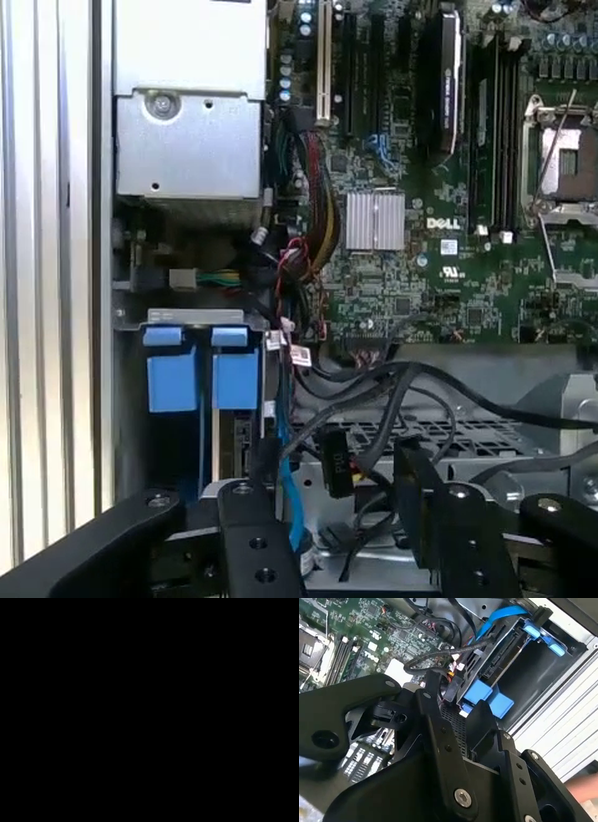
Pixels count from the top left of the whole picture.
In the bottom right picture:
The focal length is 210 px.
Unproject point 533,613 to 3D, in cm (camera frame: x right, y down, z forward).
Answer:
(6.5, -7.4, 15.8)

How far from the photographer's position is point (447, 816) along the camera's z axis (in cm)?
6.1

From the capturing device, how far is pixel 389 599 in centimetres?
32.5

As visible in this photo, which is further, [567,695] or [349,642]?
[567,695]

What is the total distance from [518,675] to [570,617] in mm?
122

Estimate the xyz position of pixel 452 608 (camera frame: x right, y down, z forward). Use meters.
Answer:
(0.006, -0.159, 0.324)

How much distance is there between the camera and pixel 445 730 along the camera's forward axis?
9.3 centimetres

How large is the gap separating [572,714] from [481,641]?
28.5cm

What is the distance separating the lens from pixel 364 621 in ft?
1.099

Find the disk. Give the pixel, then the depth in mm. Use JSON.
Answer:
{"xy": [500, 662], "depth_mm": 219}

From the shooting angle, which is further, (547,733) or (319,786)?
(547,733)

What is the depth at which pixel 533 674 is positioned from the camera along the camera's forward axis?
0.859 feet

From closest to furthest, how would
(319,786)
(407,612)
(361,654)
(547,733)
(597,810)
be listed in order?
(319,786)
(407,612)
(361,654)
(547,733)
(597,810)

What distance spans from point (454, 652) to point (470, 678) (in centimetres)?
3.6

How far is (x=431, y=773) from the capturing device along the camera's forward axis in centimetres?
7.5

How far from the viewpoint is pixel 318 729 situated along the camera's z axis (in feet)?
0.218

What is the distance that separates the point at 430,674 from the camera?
0.474ft

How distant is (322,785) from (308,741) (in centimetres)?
1.4

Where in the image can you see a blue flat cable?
(507, 612)
